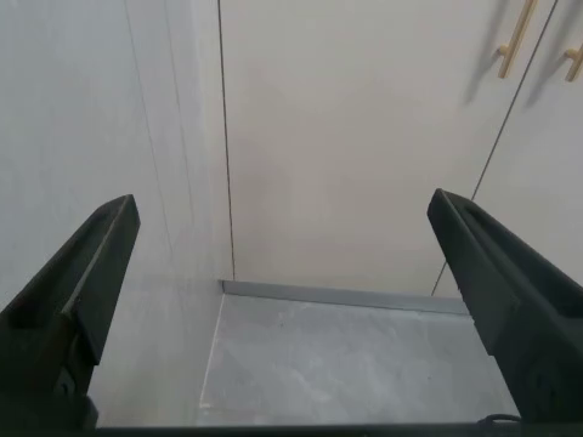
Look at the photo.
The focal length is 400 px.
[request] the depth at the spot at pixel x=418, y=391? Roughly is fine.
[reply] Approximately 778 mm.
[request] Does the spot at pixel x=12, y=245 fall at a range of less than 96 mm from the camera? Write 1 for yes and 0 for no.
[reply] 0
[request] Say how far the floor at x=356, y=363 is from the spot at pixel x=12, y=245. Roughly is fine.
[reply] That's roughly 728 mm.
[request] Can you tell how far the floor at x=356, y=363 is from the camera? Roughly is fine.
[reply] Somewhere near 815 mm.
